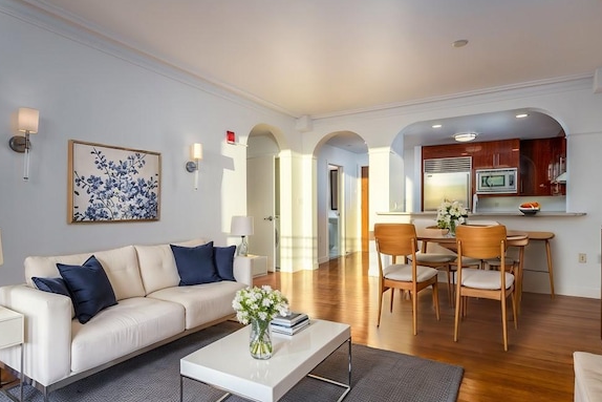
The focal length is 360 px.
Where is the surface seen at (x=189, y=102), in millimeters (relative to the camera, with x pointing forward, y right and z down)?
(4108, -1274, -1126)

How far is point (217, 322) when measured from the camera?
3142 mm

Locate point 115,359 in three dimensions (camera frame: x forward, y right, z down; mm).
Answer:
(2279, -1182, 1013)

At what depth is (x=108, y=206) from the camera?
325 centimetres

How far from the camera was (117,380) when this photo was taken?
2.33 meters

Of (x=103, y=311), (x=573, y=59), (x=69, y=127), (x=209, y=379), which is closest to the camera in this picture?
(x=209, y=379)

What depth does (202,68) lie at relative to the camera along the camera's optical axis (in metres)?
4.00

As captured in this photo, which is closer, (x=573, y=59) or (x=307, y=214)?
(x=573, y=59)

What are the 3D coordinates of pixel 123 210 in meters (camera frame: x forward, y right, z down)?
(3.37, -1.67, 0.09)

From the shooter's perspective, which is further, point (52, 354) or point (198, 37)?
point (198, 37)

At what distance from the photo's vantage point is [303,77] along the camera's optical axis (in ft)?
13.9

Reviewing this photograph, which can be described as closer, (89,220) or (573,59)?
(89,220)

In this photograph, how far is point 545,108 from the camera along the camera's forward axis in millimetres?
4444

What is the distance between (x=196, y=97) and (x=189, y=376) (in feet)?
10.7

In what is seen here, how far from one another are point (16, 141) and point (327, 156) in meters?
5.46

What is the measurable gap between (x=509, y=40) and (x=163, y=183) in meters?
3.67

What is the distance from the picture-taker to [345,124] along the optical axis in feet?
19.2

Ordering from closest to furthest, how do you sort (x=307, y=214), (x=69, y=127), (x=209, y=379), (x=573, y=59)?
(x=209, y=379), (x=69, y=127), (x=573, y=59), (x=307, y=214)

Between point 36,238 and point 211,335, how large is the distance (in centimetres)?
158

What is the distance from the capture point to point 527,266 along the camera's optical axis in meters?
4.60

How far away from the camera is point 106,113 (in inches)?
129

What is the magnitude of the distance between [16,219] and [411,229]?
10.5 ft

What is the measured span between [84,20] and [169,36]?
654mm
